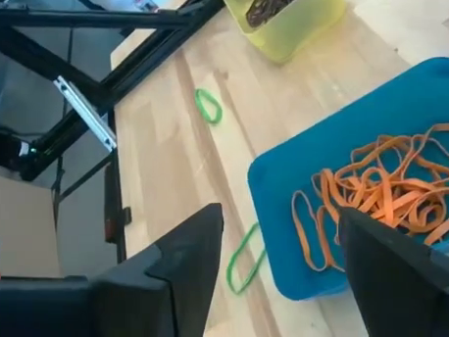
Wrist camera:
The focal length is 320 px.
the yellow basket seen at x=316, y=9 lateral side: Right
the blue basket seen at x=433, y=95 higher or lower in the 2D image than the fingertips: Higher
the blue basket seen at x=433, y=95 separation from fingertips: 21.3 cm
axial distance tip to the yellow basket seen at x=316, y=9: 31.3 cm
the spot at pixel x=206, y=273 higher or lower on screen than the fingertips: Lower
